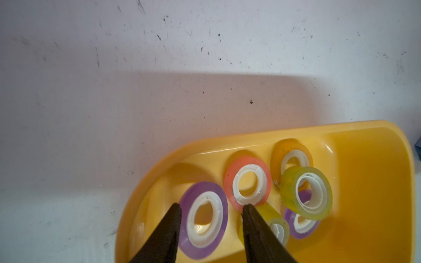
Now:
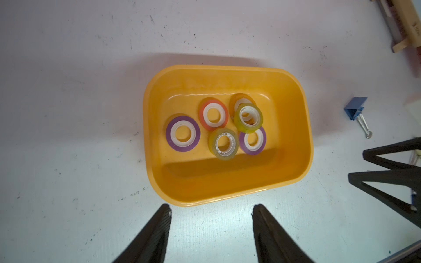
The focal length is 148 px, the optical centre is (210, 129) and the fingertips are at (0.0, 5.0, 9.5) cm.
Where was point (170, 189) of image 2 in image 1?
out of view
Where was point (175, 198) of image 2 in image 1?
out of view
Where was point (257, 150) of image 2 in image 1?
[307, 230]
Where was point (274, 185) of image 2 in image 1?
out of view
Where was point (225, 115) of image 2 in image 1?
[266, 183]
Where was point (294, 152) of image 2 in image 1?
[370, 241]
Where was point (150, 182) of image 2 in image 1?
out of view
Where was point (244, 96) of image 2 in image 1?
[297, 146]
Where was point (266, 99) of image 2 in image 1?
[324, 146]
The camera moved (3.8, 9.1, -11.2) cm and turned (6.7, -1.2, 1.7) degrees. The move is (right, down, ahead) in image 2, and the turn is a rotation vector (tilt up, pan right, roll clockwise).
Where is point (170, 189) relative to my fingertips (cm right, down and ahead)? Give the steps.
In image 1: out of view, so can't triangulate
Depth by eye ≈ 19.1 cm
Right of the camera ≈ -5.2 cm
Down from the camera ≈ 7.3 cm
From the fingertips = (right, down, depth) − fingertips = (-5.2, 7.3, 19.1) − (0.0, 5.0, 9.5) = (-5.2, 2.3, 9.6) cm
Between the fingers? no
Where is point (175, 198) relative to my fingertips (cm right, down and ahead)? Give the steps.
In image 1: out of view, so can't triangulate
Depth by eye ≈ 17.4 cm
Right of the camera ≈ -4.1 cm
Down from the camera ≈ 7.6 cm
From the fingertips = (right, down, depth) − fingertips = (-4.1, 7.6, 17.4) − (0.0, 5.0, 9.5) = (-4.1, 2.6, 7.9) cm
Between the fingers? no
